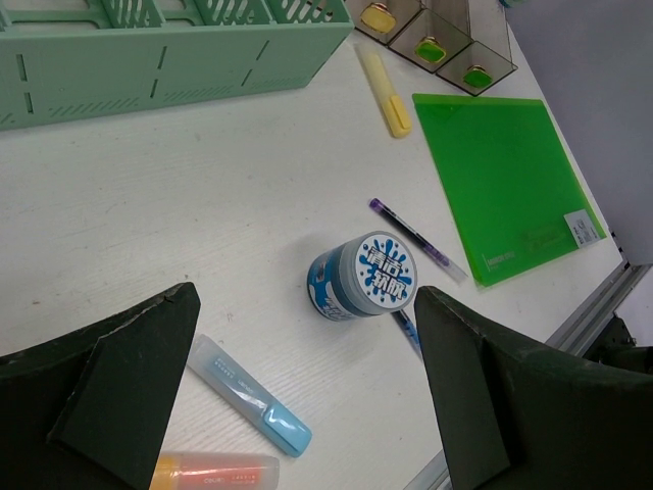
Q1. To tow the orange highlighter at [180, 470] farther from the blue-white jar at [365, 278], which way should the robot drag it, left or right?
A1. Left

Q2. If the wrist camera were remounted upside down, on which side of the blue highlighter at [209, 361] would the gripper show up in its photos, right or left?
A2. Left

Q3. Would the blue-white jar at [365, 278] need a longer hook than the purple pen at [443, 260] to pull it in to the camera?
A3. No

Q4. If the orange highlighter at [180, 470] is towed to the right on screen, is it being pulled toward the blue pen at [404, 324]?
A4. Yes

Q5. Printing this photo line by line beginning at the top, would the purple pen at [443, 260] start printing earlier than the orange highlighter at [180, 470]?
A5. Yes

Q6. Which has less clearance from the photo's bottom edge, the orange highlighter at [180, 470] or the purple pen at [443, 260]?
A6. The orange highlighter

